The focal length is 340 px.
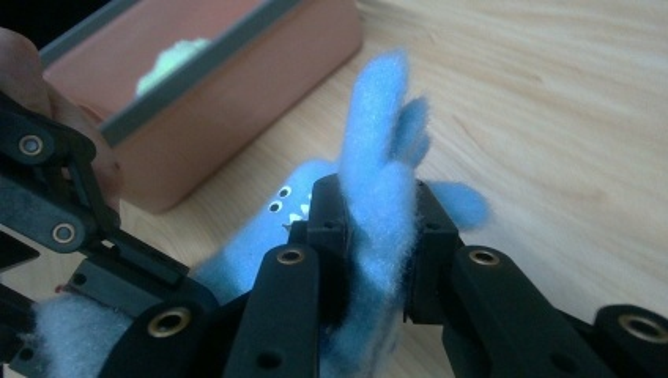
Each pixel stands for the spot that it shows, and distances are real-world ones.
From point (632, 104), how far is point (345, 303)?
226mm

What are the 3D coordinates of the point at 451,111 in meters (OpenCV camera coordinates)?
(0.084, -0.055, 0.240)

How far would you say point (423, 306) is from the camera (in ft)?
0.263

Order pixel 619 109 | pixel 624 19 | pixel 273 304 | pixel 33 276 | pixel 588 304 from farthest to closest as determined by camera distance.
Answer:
1. pixel 33 276
2. pixel 624 19
3. pixel 619 109
4. pixel 588 304
5. pixel 273 304

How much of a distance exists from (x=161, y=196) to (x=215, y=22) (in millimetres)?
230

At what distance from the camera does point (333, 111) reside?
0.910 ft

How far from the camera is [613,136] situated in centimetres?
19.4

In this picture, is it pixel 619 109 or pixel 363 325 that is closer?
pixel 363 325

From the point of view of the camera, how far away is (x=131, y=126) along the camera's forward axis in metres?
0.212

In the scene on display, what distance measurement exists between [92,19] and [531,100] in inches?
15.20

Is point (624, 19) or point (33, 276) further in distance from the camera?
point (33, 276)

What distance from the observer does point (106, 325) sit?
79 millimetres

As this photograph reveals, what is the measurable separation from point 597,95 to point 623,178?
0.063 meters

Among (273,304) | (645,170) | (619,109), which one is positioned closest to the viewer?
(273,304)

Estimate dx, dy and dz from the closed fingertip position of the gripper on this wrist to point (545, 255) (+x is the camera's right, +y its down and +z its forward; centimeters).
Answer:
(9.9, 2.5, 5.9)

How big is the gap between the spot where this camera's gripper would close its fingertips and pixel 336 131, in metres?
0.161

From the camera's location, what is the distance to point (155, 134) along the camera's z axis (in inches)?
8.89

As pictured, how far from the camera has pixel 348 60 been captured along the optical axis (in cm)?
30.6

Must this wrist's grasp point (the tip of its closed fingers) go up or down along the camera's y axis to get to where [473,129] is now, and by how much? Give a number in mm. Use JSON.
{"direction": "up", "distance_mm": 48}

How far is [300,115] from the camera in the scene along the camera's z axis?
28.6cm

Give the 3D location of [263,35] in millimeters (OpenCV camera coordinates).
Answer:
(-47, -107, 236)

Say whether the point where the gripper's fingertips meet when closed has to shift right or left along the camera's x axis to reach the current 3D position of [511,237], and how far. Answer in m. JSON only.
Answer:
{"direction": "right", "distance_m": 0.086}

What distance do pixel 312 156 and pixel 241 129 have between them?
0.063m

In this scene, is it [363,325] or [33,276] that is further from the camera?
[33,276]

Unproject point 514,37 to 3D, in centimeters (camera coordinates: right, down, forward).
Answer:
(13.9, -11.7, 26.0)

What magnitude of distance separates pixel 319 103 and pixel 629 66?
8.36 inches

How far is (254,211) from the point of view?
0.246m
